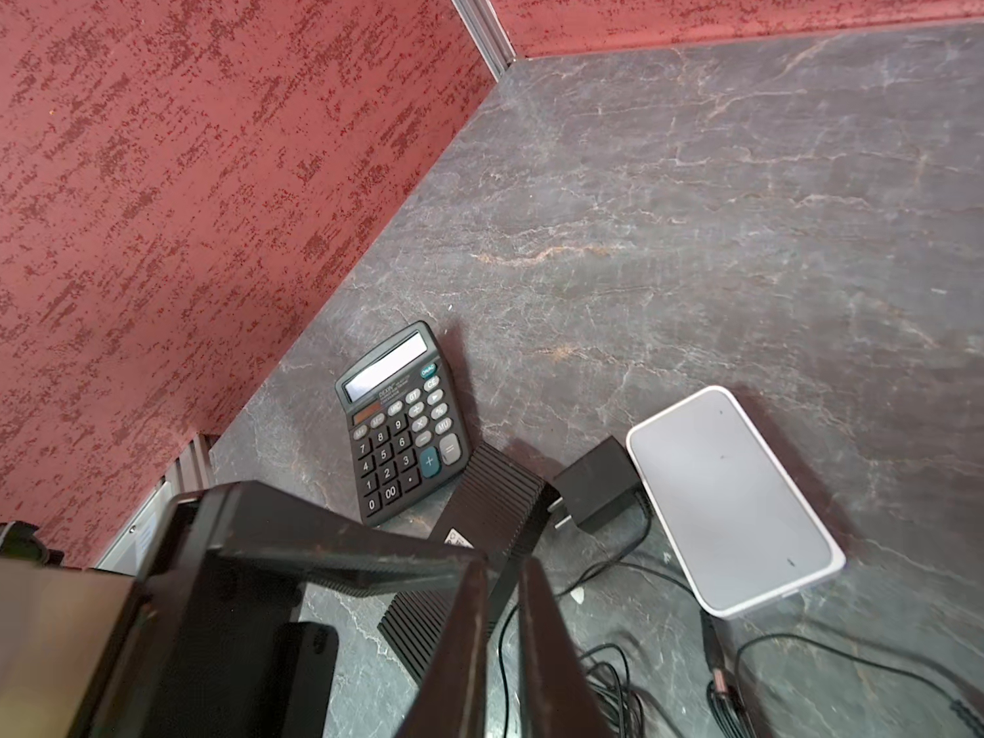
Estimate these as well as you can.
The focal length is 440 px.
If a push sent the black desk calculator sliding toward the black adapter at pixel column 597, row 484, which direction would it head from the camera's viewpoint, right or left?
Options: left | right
right
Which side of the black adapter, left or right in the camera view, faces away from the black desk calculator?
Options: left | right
right
